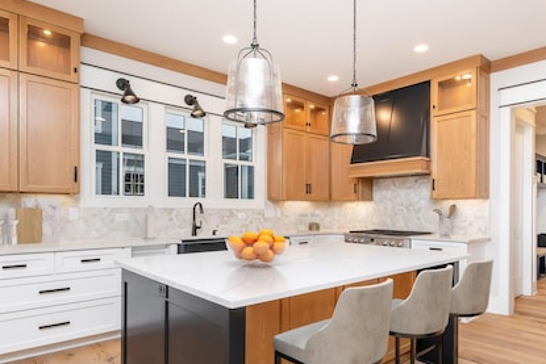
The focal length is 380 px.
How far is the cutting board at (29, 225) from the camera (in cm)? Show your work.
Opposite edges: (29, 207), (29, 243)
True size ≈ 31.2 cm
Size in pixels = 243 − 207 = 36 px
Depth = focal length × true size / size in pixels = 380 × 31.2 / 36 = 329.3 cm
